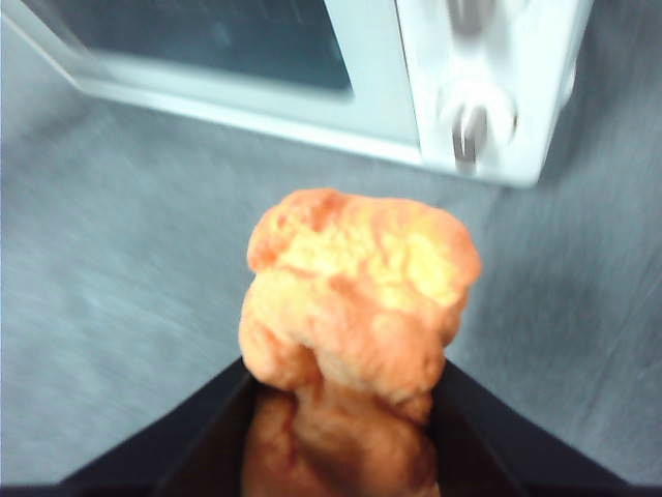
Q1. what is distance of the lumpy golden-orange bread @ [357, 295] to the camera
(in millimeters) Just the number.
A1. 89

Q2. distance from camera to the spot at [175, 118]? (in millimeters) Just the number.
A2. 393

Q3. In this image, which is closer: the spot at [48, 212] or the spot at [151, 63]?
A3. spot at [151, 63]

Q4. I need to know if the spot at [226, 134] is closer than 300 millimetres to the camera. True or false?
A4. false

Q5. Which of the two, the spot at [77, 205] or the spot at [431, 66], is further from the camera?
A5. spot at [77, 205]

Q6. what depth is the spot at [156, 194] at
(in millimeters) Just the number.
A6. 365

